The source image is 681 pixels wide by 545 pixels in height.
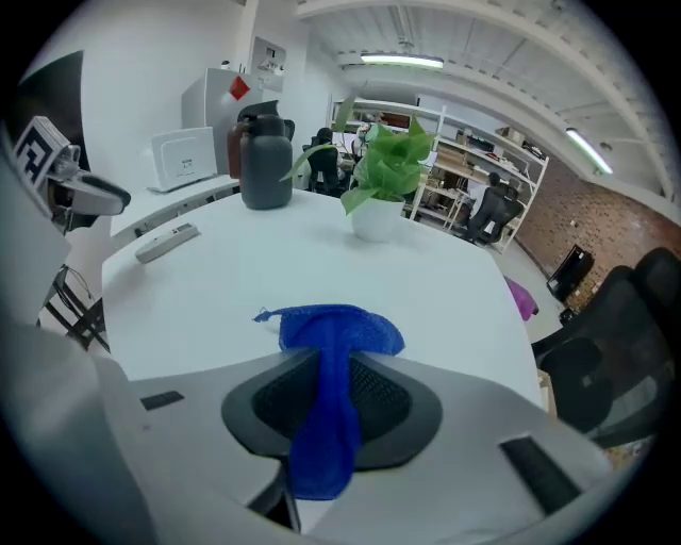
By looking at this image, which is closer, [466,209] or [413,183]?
[413,183]

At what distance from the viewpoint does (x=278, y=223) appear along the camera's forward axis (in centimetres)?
32.1

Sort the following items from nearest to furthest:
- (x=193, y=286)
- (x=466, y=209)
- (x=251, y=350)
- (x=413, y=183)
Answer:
(x=251, y=350)
(x=193, y=286)
(x=413, y=183)
(x=466, y=209)

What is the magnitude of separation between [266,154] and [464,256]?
491 millimetres

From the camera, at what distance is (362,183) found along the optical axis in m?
0.258

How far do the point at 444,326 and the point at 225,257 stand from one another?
0.323 m

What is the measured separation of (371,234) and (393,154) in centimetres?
13.5

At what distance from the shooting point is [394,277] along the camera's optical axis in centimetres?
22.9

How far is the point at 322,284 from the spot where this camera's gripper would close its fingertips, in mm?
103

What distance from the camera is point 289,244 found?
0.265m

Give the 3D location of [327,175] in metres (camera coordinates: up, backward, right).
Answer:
(1.296, -2.009, -0.116)

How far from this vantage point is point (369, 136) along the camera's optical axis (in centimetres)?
118.8

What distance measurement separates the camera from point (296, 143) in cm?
201.3

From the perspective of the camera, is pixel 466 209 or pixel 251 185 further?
pixel 466 209

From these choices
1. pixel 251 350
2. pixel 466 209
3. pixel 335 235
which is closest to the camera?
pixel 251 350

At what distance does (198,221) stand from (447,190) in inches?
132.40

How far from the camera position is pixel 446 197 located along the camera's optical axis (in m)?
3.053

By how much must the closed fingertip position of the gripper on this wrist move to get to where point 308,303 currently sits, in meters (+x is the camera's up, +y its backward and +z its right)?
(0.015, -0.071, -0.024)

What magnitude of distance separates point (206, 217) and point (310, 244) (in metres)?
0.288

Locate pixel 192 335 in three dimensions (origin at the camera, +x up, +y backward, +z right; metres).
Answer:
(-0.068, -0.125, -0.147)

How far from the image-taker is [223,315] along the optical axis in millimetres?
150

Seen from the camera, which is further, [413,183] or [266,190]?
[266,190]

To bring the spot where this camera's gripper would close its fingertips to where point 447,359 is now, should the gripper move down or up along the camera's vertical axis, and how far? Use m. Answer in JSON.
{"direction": "down", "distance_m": 0.042}

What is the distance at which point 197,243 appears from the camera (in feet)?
0.795

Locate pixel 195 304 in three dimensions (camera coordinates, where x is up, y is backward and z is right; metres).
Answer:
(-0.041, -0.152, -0.166)

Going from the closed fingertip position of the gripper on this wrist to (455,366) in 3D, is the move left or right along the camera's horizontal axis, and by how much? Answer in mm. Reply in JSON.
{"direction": "right", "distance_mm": 134}

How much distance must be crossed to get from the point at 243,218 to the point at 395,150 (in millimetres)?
328
